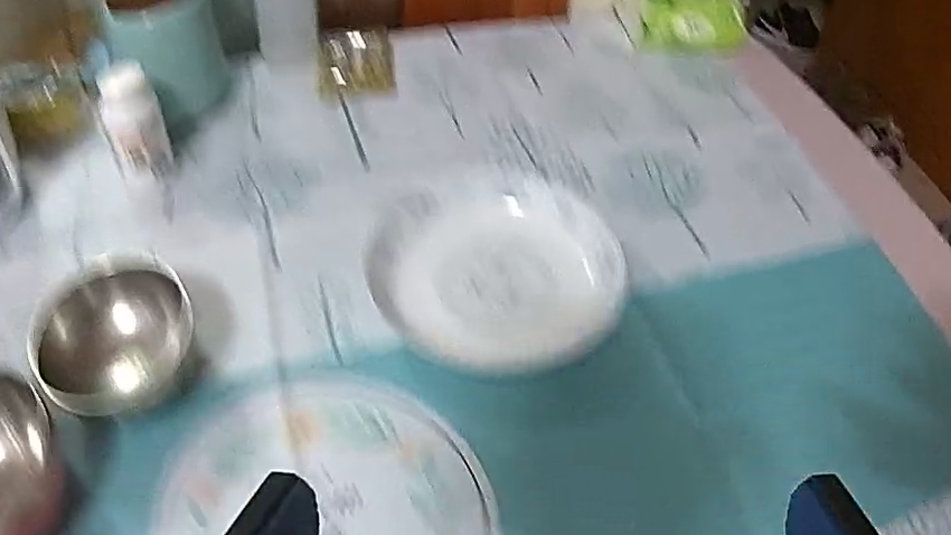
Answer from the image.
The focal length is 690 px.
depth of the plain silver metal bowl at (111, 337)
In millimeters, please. roughly 380 millimeters
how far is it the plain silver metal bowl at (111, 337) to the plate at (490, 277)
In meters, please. roughly 0.27 meters
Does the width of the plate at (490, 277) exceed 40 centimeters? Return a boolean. false
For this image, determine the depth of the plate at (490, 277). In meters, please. roughly 0.49 meters
